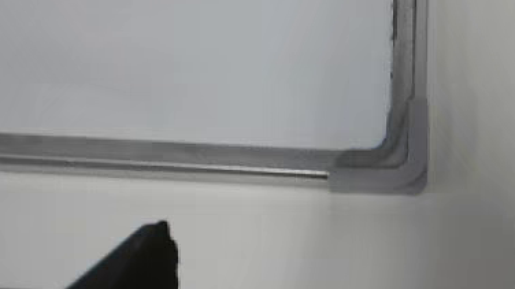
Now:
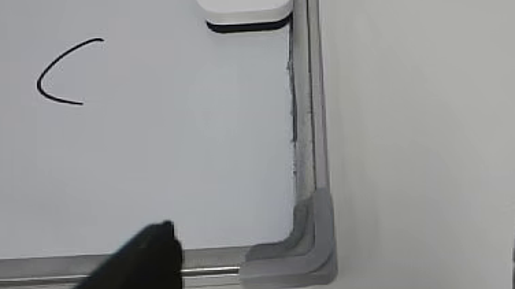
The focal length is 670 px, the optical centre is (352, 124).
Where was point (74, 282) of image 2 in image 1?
[163, 170]
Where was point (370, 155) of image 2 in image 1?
[473, 60]
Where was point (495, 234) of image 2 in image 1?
out of view
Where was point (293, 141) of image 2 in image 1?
[392, 39]
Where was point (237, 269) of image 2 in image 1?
[325, 175]
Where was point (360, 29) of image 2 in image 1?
out of view
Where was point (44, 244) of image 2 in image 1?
[133, 126]
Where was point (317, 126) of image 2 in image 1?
[418, 24]
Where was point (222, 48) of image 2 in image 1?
out of view
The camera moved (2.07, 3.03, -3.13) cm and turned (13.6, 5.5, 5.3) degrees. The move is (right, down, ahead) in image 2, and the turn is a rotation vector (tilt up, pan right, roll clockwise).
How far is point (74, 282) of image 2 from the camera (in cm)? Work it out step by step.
In image 1: (163, 170)
Lens distortion: small
Without the rotation = (163, 170) rotated by (-13.6, -5.5, -5.3) degrees = (93, 362)
Disparity in y = 362 − 282 = 80 px
Pixels from centre = 362 − 124 = 238 px
Depth = (focal length × move down − pixels from centre × move ahead) / disparity = (670 × 3.03 − 238 × (-3.13)) / 80 = (2030.1 − (-744.94)) / 80 = 2775.04 / 80 = 34.7 cm
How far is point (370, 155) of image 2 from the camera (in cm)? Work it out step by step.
In image 1: (473, 60)
Lens distortion: small
Without the rotation = (473, 60) rotated by (-13.6, -5.5, -5.3) degrees = (409, 212)
Disparity in y = 212 − 155 = 57 px
Pixels from centre = 212 − 124 = 88 px
Depth = (focal length × move down − pixels from centre × move ahead) / disparity = (670 × 3.03 − 88 × (-3.13)) / 57 = (2030.1 − (-275.44)) / 57 = 2305.54 / 57 = 40.4 cm
